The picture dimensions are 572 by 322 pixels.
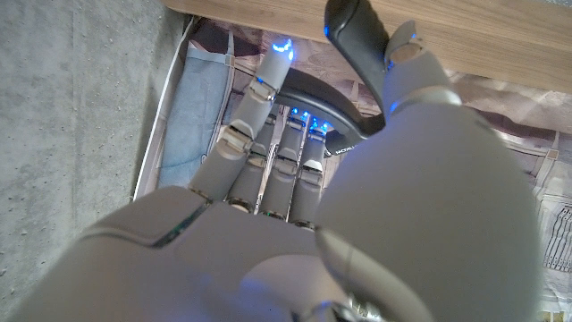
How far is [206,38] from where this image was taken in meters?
0.51

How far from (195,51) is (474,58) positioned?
644 millimetres

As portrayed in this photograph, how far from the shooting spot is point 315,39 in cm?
49.6

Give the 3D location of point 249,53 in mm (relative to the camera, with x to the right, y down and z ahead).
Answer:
(-106, -282, 528)

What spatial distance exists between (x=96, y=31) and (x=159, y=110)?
167 millimetres

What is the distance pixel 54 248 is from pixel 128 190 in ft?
0.56

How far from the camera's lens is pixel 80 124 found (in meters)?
0.37

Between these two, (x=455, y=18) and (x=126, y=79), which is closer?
(x=455, y=18)

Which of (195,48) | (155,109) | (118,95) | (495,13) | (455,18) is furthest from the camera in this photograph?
(155,109)

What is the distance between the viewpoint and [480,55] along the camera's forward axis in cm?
41.3

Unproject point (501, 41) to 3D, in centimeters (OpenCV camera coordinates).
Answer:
(38.1, -21.0, 35.6)

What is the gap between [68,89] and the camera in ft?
1.11

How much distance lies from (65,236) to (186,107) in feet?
1.10

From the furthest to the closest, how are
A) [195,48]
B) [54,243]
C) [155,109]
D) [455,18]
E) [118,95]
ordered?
1. [155,109]
2. [195,48]
3. [118,95]
4. [54,243]
5. [455,18]

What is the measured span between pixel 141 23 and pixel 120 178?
33.9cm

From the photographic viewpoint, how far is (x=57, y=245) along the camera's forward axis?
1.210 feet

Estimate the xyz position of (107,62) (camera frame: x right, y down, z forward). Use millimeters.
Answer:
(-364, -195, 397)

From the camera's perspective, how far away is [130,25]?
0.43 meters

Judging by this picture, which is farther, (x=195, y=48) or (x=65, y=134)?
(x=195, y=48)

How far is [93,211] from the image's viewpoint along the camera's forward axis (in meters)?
0.43

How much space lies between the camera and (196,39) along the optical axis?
50.0 centimetres

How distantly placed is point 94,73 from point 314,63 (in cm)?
46.7

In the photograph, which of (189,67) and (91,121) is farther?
(189,67)
